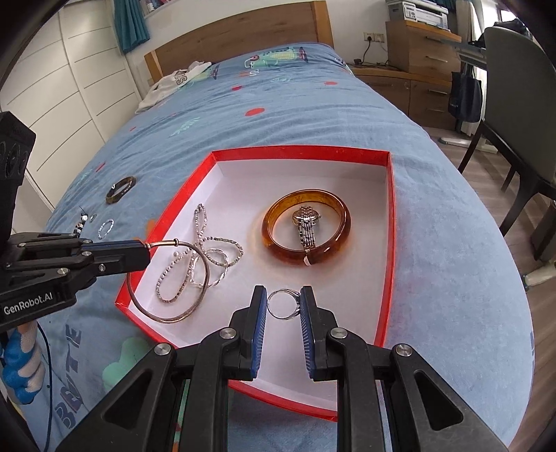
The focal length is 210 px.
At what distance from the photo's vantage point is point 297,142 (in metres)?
0.278

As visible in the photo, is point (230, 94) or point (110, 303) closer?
point (110, 303)

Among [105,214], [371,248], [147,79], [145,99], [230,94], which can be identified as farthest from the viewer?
[147,79]

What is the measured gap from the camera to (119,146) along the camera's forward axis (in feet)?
1.861

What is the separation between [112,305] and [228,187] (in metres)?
0.201

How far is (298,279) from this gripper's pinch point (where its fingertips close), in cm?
3.3

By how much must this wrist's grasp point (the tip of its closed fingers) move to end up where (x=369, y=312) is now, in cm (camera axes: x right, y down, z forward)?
(5.8, 1.5, 0.2)

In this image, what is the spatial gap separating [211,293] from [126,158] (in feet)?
1.696

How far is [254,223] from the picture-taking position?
0.205 meters

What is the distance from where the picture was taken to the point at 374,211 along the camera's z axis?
17.7 cm

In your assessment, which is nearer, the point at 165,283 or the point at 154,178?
the point at 165,283

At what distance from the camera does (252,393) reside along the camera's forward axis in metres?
0.088

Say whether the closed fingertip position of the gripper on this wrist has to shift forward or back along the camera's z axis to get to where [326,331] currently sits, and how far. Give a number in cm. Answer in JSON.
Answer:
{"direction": "back", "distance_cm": 4.8}

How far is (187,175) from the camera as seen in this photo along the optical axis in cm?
29.1

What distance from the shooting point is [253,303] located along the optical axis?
0.100 metres

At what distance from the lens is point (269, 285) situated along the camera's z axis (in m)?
0.163

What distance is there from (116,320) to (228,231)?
0.537ft

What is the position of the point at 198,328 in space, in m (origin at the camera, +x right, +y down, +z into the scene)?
(-0.068, 0.074, 0.153)

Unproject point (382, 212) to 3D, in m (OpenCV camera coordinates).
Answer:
(0.087, -0.022, 0.173)

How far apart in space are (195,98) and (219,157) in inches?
29.57

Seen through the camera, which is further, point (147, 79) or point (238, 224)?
point (147, 79)

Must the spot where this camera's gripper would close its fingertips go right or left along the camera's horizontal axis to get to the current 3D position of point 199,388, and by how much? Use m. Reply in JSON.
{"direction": "left", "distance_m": 0.026}

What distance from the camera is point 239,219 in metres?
0.212

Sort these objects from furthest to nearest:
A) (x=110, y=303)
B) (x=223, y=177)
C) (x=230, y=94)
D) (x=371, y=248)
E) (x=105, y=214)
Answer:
(x=230, y=94), (x=105, y=214), (x=223, y=177), (x=110, y=303), (x=371, y=248)

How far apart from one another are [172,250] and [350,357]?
0.656 ft

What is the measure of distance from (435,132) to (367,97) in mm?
1264

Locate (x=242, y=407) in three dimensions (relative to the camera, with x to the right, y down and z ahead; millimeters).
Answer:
(-26, 110, 105)
